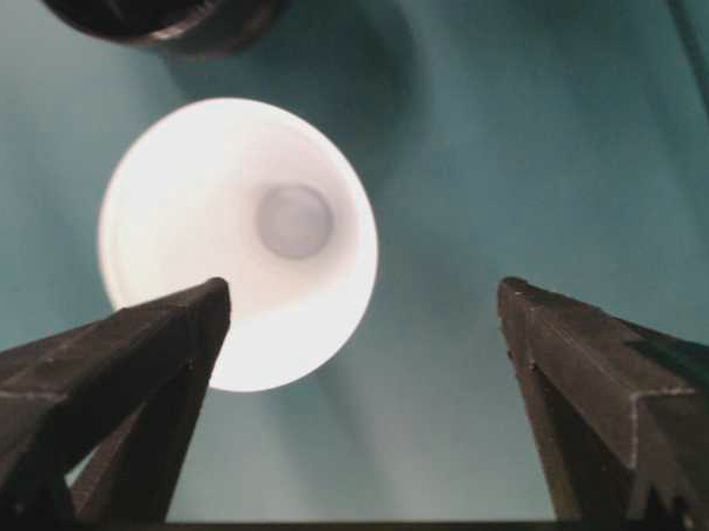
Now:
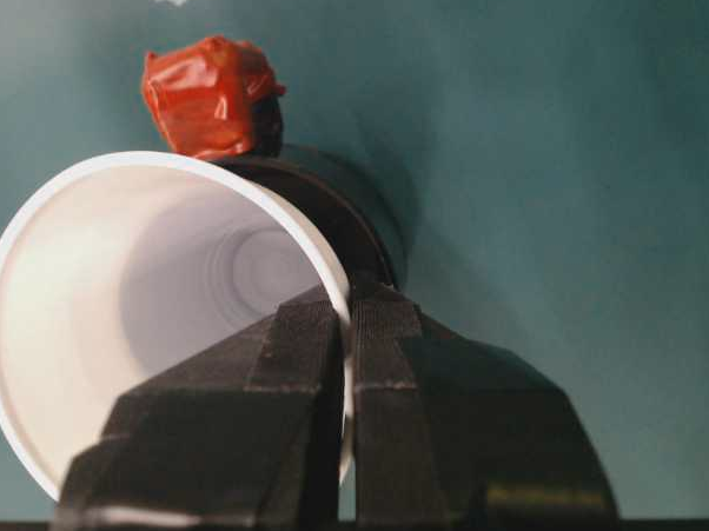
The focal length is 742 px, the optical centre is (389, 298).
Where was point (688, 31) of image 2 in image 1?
out of view
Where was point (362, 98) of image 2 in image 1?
out of view
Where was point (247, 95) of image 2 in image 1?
out of view
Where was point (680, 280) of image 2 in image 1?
out of view
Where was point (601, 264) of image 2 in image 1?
out of view
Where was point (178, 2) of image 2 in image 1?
out of view
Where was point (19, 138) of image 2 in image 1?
out of view
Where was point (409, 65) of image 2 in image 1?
out of view
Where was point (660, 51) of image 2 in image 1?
out of view
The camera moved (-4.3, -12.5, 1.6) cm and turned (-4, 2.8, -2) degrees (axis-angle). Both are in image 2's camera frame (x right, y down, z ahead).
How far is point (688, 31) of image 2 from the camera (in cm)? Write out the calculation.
In image 1: out of view, so can't triangulate
Estimated depth ≈ 20.8 cm
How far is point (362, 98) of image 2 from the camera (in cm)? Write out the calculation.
In image 1: out of view, so can't triangulate
Estimated depth ≈ 21.7 cm
